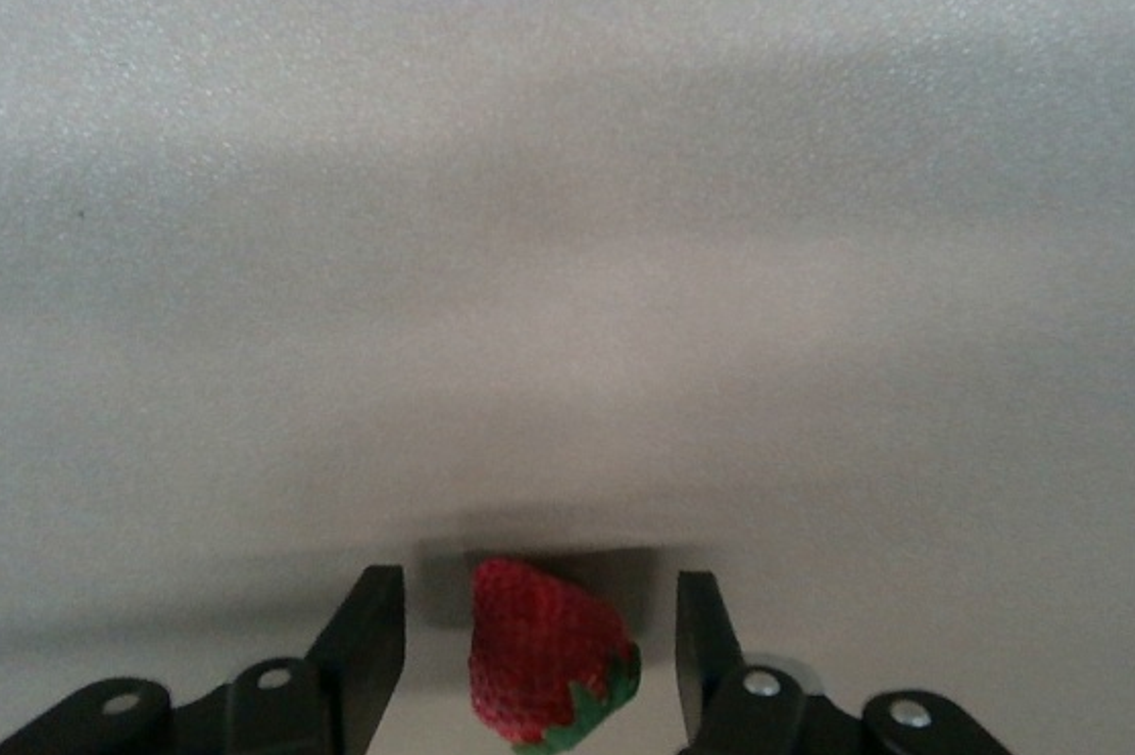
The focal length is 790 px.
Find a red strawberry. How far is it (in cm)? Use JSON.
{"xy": [552, 662], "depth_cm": 13.8}
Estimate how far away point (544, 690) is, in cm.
13.7
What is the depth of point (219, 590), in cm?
16.0
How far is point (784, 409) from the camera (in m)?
0.152
